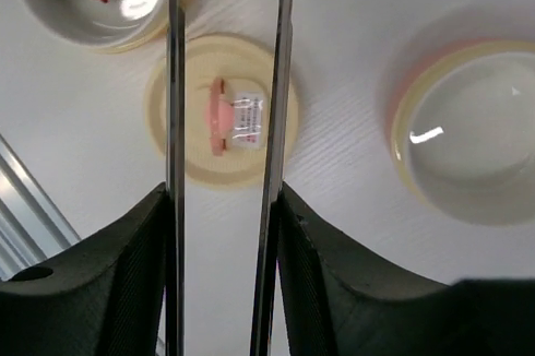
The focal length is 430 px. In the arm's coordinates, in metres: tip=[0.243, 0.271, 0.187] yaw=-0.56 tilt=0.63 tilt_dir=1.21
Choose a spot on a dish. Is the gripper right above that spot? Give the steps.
Dish: pixel (484, 126)
Going straight down, the gripper lands at: (256, 101)
Error right in the picture ≈ 0.156 m
Error up in the picture ≈ -0.013 m
Picture right, in the arm's axes = (cos(yaw), sin(yaw)) = (cos(-0.56), sin(-0.56)) = (0.847, -0.531)
Picture up, in the arm's axes = (-sin(yaw), cos(yaw)) = (0.531, 0.847)
Move = error right × picture right + error up × picture up = 0.156 × (0.847, -0.531) + (-0.013) × (0.531, 0.847) = (0.125, -0.094) m
Goal = tip + move = (0.243, 0.271) + (0.125, -0.094) = (0.368, 0.177) m
Distance to move = √(0.125² + (-0.094)²) = 0.156 m
Lined up (within 0.02 m)? 0.156 ≥ 0.02, so no
